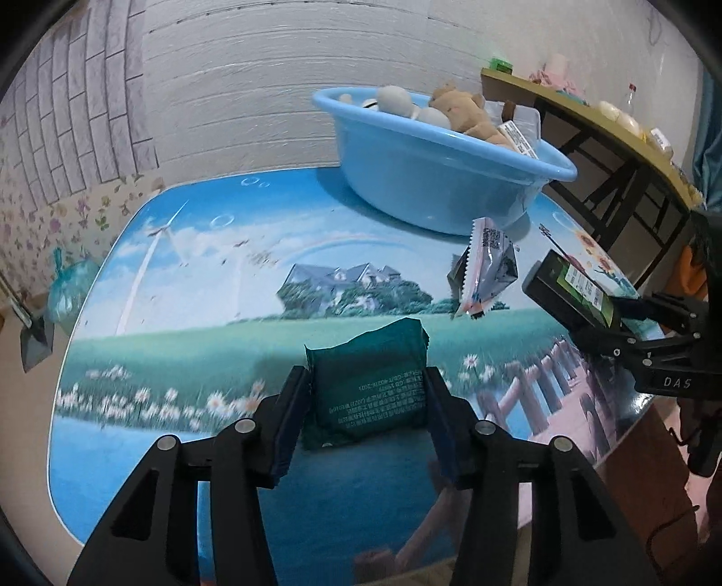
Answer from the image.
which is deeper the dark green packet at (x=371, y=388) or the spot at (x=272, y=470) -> dark green packet at (x=371, y=388)
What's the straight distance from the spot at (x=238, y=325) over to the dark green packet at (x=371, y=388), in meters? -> 0.085
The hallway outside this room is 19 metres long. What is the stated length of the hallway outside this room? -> 19 metres
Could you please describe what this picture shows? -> The picture shows black gripper jaws around a dark packet on a table printed with a countryside scene, with other small packages and a blue basin of soft toys nearby.
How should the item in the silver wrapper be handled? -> Grip it gently to avoid crushing it.
